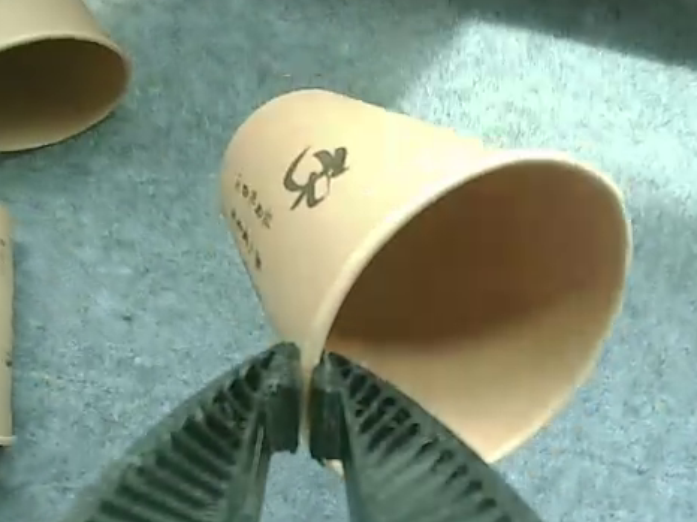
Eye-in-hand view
Seen from the camera, point column 202, row 440 lies at a depth of 9.9 cm.
Point column 274, row 359 sits 12.1 cm from the camera.
The distance separating point column 204, row 338 and point column 274, row 359 is roughly 18.1 cm.
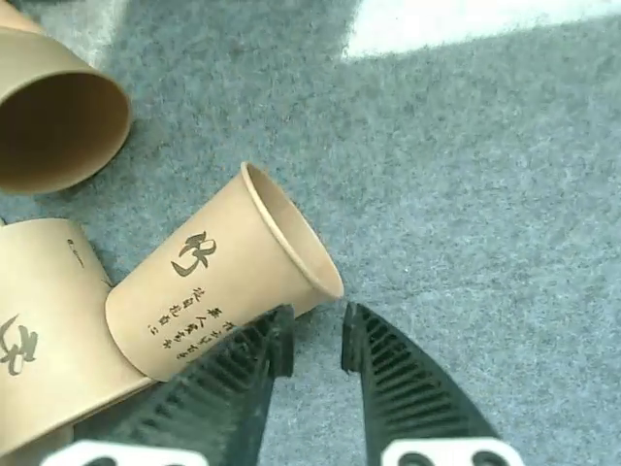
Seen from the camera, point column 497, row 404 lies at a depth of 23.0 cm.
Point column 430, row 23 sits 24.0 cm from the camera.
The distance separating point column 472, row 217 and point column 102, row 102 is roughly 20.3 cm.
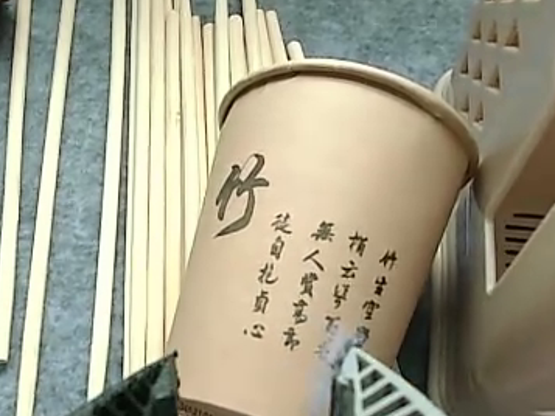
Seen from the camera, point column 104, row 42 lies at a depth of 28.1 cm.
Point column 159, row 131 sits 25.2 cm from the camera.
The distance separating point column 104, row 42 and point column 226, row 202 is roughly 13.8 cm.
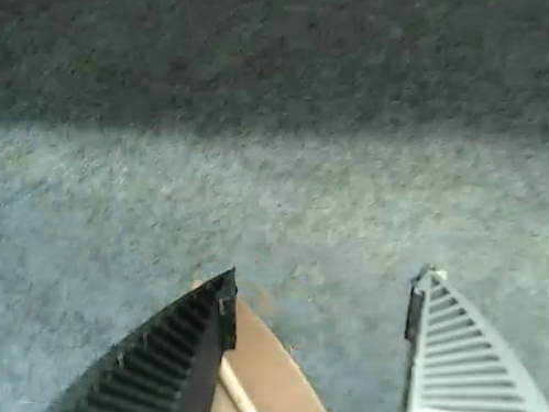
Seen from the camera, point column 129, row 141 lies at a depth of 22.0 cm.
Point column 142, row 168 sits 21.3 cm from the camera.
The distance separating point column 129, row 141 and point column 300, row 4 is roughly 10.3 cm.
